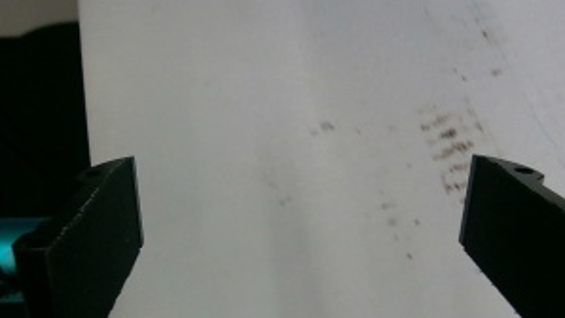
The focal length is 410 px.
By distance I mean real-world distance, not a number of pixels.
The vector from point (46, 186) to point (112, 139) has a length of 13.8 centimetres.
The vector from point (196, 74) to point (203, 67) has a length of 0.8 centimetres.
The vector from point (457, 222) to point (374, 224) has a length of 5.1 centimetres.
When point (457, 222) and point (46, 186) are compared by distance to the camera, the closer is point (457, 222).
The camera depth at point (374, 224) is 26.1 centimetres.
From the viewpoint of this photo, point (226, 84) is 29.4 centimetres away.
